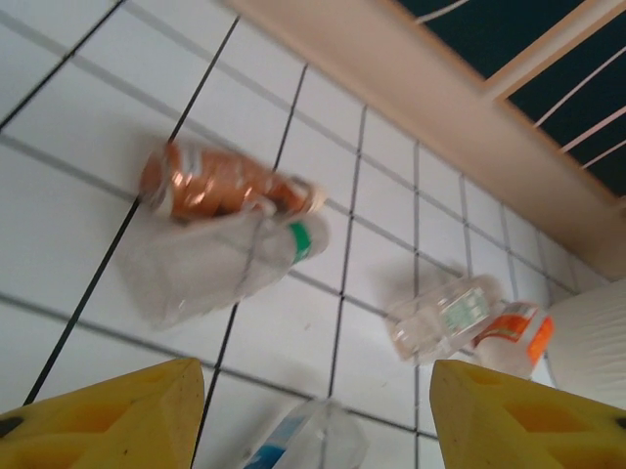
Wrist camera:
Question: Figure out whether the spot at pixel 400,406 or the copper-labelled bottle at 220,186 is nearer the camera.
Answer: the copper-labelled bottle at 220,186

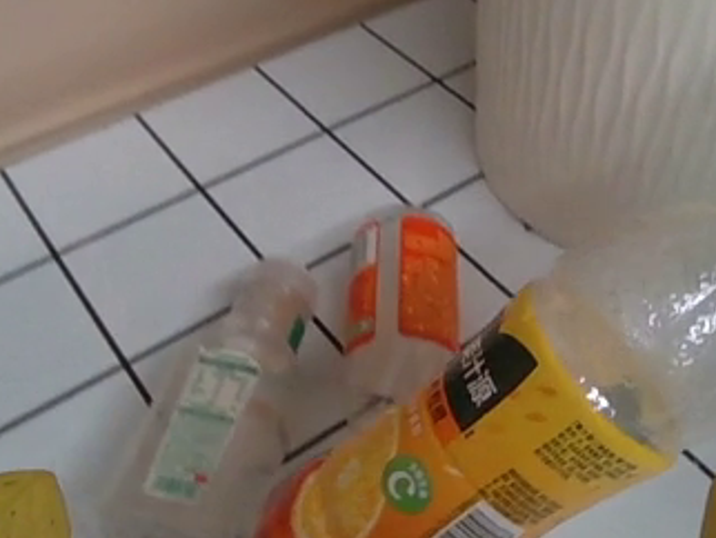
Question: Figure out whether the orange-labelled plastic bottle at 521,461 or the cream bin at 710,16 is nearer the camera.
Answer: the orange-labelled plastic bottle

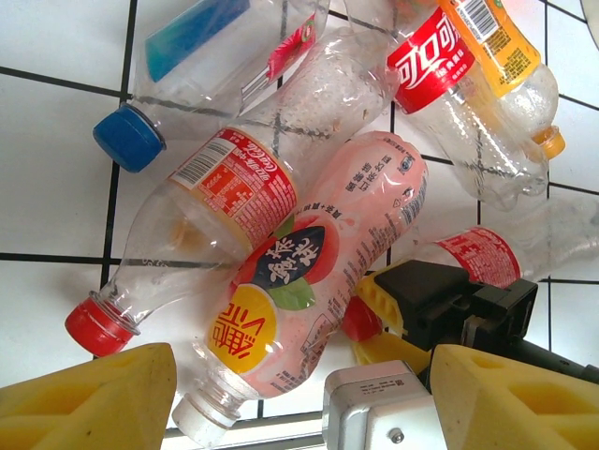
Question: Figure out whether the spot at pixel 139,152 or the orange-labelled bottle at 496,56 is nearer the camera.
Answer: the spot at pixel 139,152

